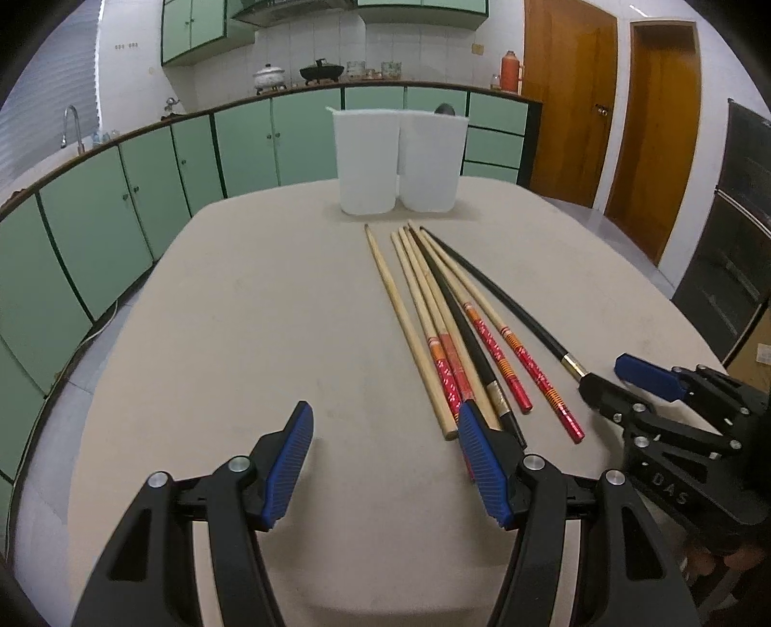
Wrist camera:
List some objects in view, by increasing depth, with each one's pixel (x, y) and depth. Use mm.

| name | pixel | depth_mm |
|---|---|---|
| white plastic container | [367, 141] | 264 |
| white plastic container | [432, 145] | 277 |
| green cabinet | [507, 115] | 1315 |
| green cabinet | [424, 99] | 1324 |
| green cabinet | [379, 97] | 1338 |
| green cabinet | [198, 171] | 1444 |
| green cabinet | [303, 124] | 1473 |
| green cabinet | [244, 133] | 1493 |
| green cabinet | [511, 175] | 1592 |

